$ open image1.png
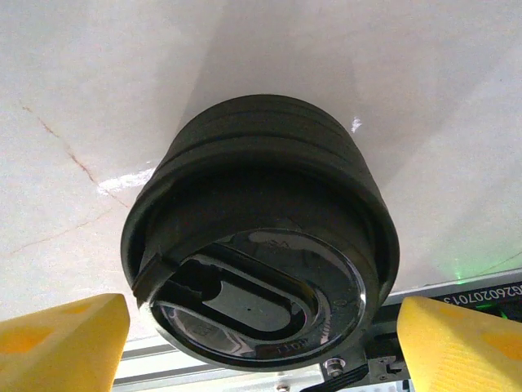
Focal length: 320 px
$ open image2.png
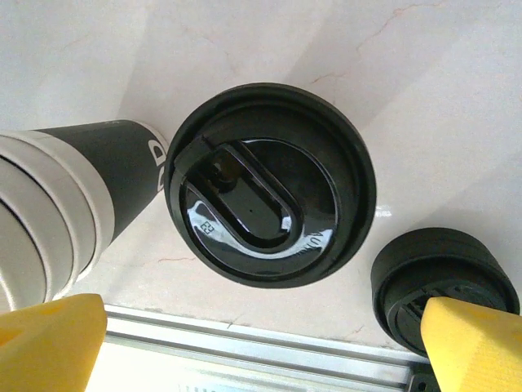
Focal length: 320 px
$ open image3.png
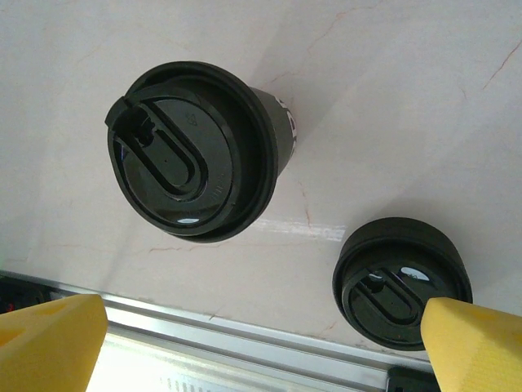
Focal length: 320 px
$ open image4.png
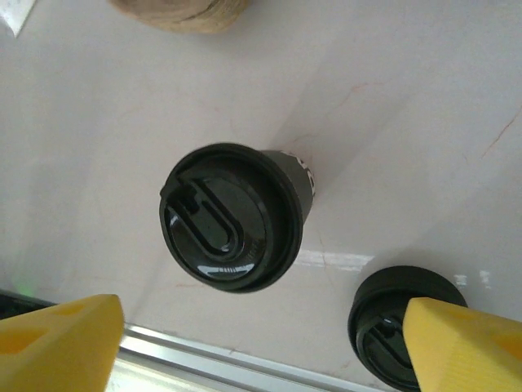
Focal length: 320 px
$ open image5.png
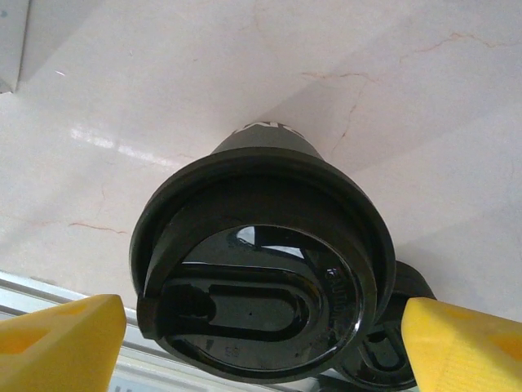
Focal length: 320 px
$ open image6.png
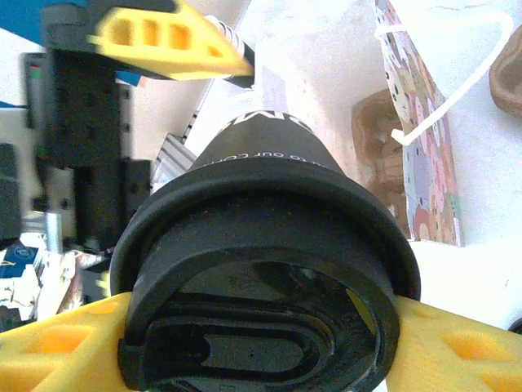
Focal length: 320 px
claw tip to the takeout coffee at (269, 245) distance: 41 millimeters
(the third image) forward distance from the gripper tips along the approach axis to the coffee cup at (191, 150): 65 millimeters
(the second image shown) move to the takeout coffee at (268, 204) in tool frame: right 2 millimeters, up 17 millimeters, forward 35 millimeters
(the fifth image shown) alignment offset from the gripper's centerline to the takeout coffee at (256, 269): left 2 millimeters, up 14 millimeters
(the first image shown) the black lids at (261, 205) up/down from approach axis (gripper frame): up 33 millimeters
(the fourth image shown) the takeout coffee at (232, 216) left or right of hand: left
